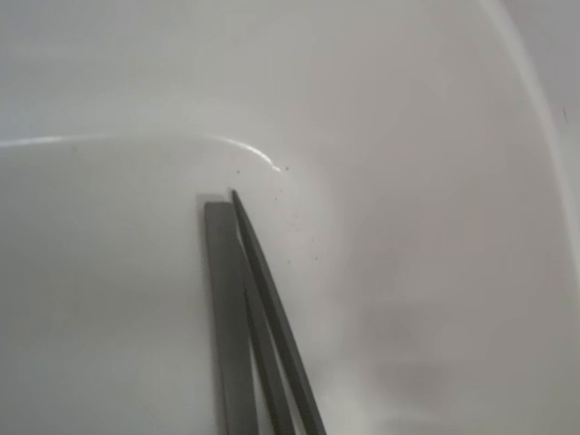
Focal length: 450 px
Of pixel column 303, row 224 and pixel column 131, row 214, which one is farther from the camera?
pixel column 303, row 224
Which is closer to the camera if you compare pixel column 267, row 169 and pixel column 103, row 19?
pixel column 103, row 19
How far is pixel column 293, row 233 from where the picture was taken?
about 126 mm
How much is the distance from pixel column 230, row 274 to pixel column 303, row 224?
about 25 mm
